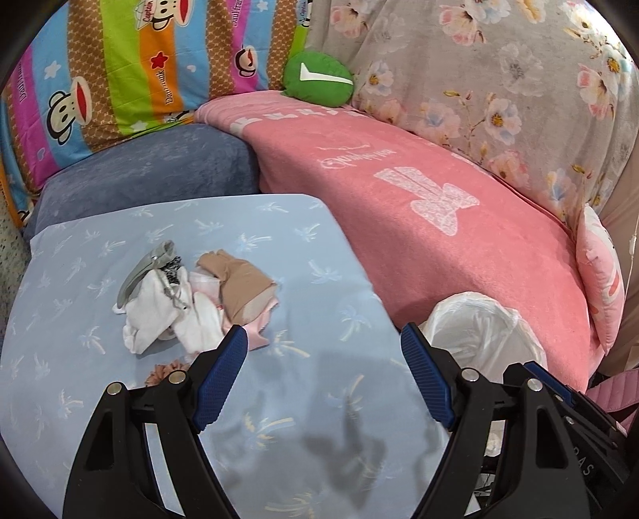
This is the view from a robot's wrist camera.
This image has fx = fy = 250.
How far is the blue cloth at pixel <300, 418> from where the picture was taken?
1) 4.2 inches 2) 1.1 inches 3) 7.9 inches 4) 2.2 inches
=> 3)
Do you think the green plush at pixel <319, 80> or the blue-grey cushion at pixel <151, 168> is closer to the camera?
1) the green plush 2) the blue-grey cushion
=> 2)
Find how much deeper point <201, 173> is than point <348, 358> in this image.
1) 23.3 inches 2) 12.9 inches 3) 42.2 inches
=> 2)
Relative to the camera, is point <278, 67> nearer than point <125, 241>?
1) Yes 2) No
=> 2)
Determine whether point <260, 399> or point <283, 72> is closer to the camera.
1) point <260, 399> 2) point <283, 72>
=> 1)
Can you tell if point <426, 196> is more than 8 inches away from the camera?
1) Yes 2) No
=> 1)
